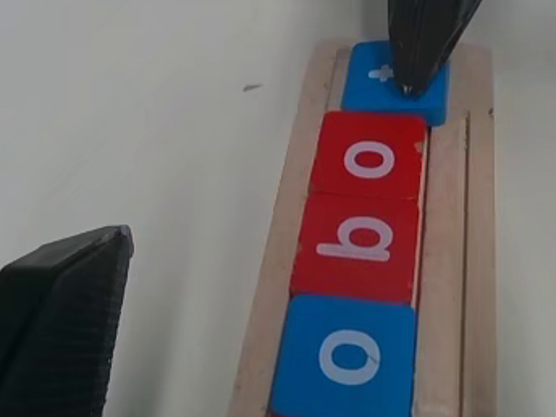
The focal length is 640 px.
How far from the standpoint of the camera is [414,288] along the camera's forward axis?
14.1 cm

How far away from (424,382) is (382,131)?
66mm

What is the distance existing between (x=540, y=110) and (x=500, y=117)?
1.2 centimetres

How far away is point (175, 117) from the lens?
198 mm

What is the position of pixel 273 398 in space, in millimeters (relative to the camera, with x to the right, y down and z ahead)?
(-1, 38, 130)

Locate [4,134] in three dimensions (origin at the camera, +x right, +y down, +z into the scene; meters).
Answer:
(-0.087, -0.023, 0.202)

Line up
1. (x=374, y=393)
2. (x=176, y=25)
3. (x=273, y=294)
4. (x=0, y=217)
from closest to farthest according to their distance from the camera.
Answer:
(x=374, y=393) → (x=273, y=294) → (x=0, y=217) → (x=176, y=25)

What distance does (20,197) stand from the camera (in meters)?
0.186

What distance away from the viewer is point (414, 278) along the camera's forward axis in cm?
14.3

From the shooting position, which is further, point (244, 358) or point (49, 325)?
point (244, 358)

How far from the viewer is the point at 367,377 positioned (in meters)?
0.129

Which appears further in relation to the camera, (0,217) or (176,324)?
(0,217)

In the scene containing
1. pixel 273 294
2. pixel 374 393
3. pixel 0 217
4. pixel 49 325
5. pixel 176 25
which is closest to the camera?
pixel 49 325

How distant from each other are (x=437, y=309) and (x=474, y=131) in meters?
0.056

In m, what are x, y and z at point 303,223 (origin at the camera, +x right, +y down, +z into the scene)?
(0.006, 0.004, 0.154)

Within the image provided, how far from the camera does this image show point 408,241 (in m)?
0.147

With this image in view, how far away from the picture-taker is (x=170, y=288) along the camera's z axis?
162 millimetres

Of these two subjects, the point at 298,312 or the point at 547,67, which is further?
the point at 547,67

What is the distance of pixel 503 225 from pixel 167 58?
0.405 feet

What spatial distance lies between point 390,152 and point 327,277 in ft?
0.127

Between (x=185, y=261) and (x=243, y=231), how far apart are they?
1.7 cm

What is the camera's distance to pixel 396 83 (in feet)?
0.559

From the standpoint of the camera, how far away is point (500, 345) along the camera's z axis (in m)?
0.139
